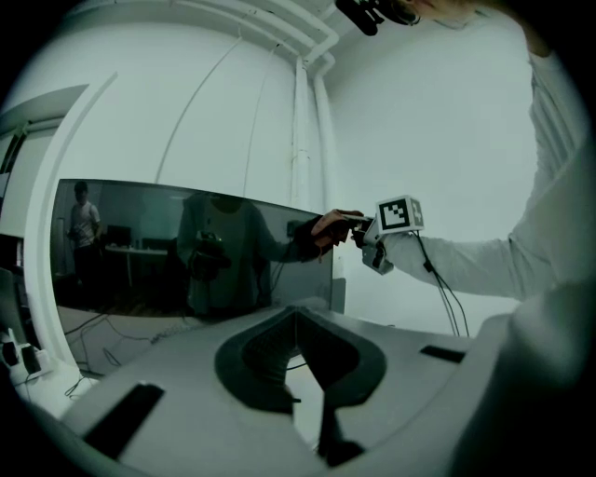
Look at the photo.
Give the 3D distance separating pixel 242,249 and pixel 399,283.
roughly 0.695 meters
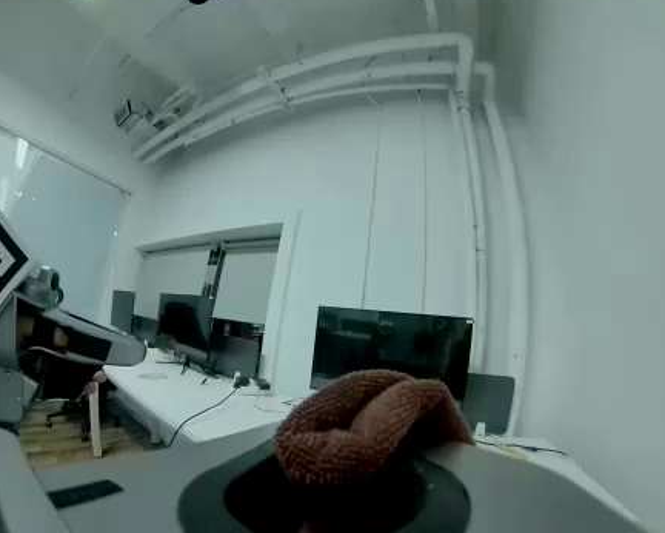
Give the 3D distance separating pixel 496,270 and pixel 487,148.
roughly 0.778 meters
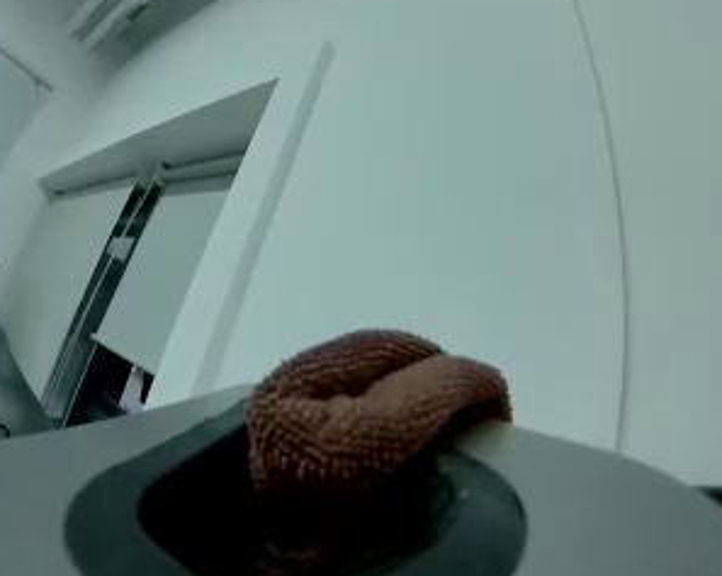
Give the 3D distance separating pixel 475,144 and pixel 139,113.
roughly 1.288 meters
